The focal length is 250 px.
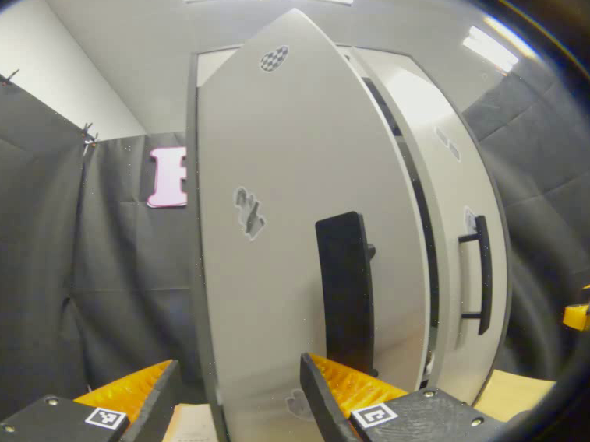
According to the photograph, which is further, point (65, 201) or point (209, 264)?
point (65, 201)

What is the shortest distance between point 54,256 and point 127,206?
1.302ft

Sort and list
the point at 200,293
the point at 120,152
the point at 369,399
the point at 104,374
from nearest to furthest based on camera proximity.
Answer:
the point at 369,399 < the point at 200,293 < the point at 104,374 < the point at 120,152

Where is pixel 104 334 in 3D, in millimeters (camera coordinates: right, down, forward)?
(-711, 504, 659)

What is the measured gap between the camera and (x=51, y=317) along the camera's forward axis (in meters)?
0.492

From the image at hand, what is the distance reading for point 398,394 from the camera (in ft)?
0.273

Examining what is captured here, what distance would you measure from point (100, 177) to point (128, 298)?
644mm

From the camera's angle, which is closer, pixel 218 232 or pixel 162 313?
pixel 218 232

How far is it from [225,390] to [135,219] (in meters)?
0.852

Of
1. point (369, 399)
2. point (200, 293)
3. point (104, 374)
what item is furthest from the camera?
point (104, 374)

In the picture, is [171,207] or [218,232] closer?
[218,232]

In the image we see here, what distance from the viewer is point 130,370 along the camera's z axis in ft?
2.120

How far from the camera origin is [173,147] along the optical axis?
1.040m

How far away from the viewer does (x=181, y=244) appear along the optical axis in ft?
2.885

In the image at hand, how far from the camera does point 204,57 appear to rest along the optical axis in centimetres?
43.7

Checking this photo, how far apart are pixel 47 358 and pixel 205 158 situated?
0.932m

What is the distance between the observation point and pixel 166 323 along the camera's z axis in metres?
0.759

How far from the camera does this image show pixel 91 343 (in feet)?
2.045

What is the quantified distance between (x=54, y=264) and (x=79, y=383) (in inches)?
22.23

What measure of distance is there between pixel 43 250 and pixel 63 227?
167 mm

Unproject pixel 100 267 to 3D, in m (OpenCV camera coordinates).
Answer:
(-0.749, 0.201, 0.741)

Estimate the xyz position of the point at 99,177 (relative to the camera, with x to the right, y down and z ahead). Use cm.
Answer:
(-86.1, -24.7, 85.5)

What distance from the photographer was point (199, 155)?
1.235 ft
